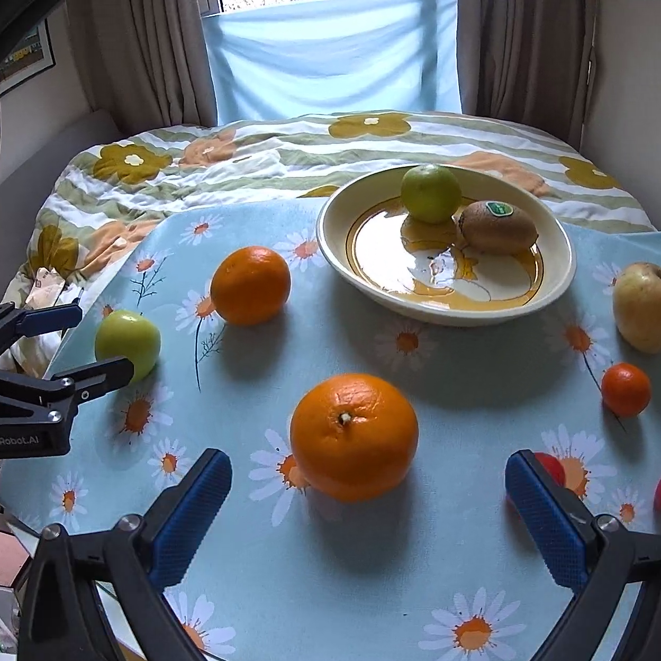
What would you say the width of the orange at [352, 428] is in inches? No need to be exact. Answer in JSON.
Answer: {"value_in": 2}
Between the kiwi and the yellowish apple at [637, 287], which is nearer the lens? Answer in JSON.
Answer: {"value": "yellowish apple"}
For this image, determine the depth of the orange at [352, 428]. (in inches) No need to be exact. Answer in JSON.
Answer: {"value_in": 5}
